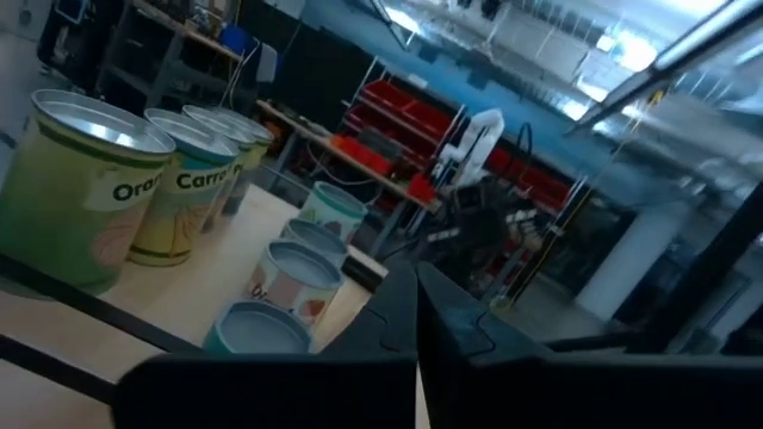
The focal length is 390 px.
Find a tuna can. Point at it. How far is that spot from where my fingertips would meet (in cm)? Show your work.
Where the fingertips would meet: at (419, 285), depth ≈ 11.0 cm
Tuna can: at (295, 280), depth ≈ 26.0 cm
Forward = object depth - fingertip depth = 26.0 - 11.0 = 15.0 cm
Right of the fingertips ≈ -7.0 cm
Down from the fingertips ≈ 2.3 cm
Straight-line distance = √(forward² + right² + down²) = √(15.0² + (-7.0)² + 2.3²) = 16.7 cm
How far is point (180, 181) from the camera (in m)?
0.266
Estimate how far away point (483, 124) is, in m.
2.736
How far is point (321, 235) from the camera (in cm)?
36.8
